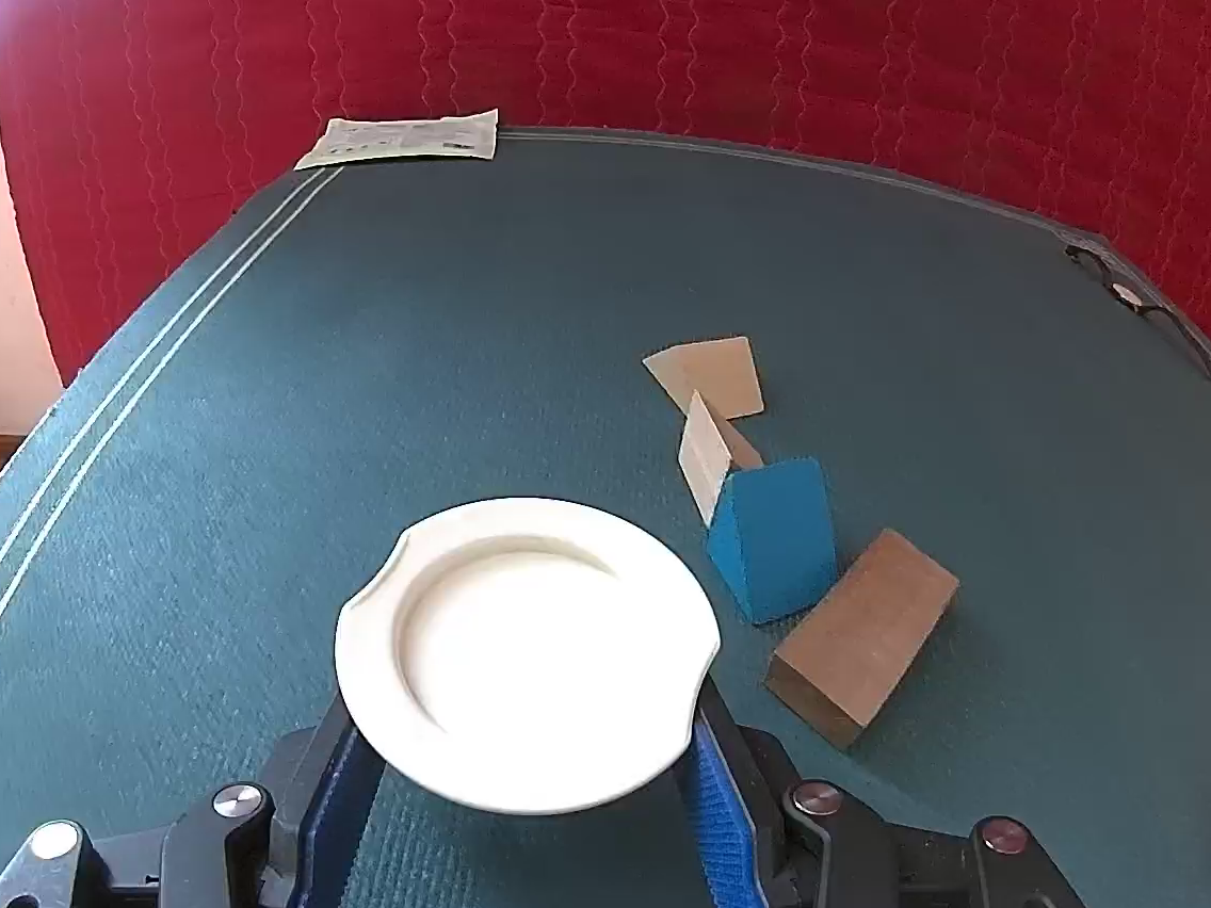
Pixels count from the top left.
From the lens, the white plate is about 11.3 centimetres away.
The width across the white plate works out to 6.2 centimetres.
The image puts the brown block seen at x=858, y=639 at a depth of 13.8 centimetres.
